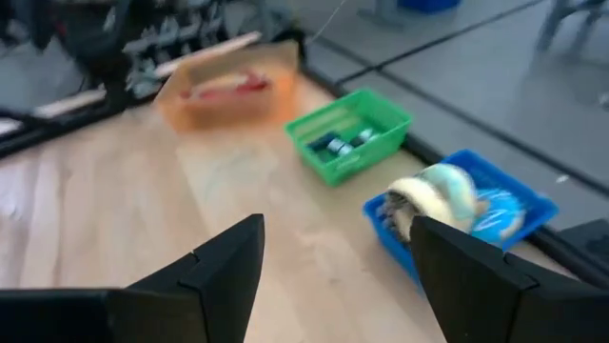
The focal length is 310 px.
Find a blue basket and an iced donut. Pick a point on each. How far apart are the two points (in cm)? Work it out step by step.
Blue basket: at (489, 177), depth: about 33.9 cm
Iced donut: at (415, 199), depth: about 26.9 cm
Gap in the image plane: about 11.0 cm
Depth gap = 33.9 - 26.9 = 7.0 cm
Total distance = sqrt(gap in the image plane^2 + depth gap^2) = sqrt(11.0^2 + 7.0^2) = 13.0 cm
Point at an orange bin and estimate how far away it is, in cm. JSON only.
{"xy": [193, 113], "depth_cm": 56.3}
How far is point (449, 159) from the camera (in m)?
0.361
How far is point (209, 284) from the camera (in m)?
0.062
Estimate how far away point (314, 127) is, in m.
0.480
